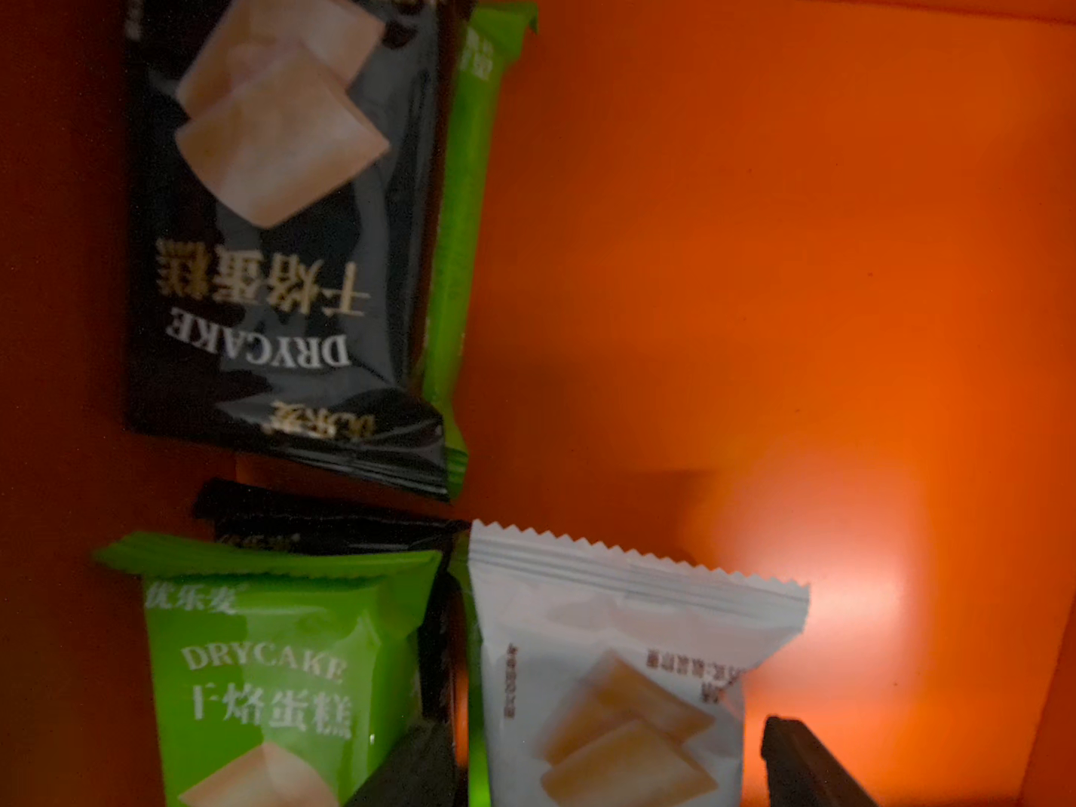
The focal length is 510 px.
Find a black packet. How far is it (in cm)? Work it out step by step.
Position in the image: (275, 240)
Edge pixels: (128, 249), (424, 249)
Span in pixels = 424 - 128 = 296 px
Real span ≈ 4.3 cm
Depth = focal length * real span / span in pixels = 510 * 4.3 / 296 = 7.4 cm
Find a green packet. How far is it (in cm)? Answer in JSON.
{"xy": [280, 636], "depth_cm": 8.0}
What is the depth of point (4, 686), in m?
0.07
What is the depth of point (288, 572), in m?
0.08
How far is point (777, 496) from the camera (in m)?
0.11
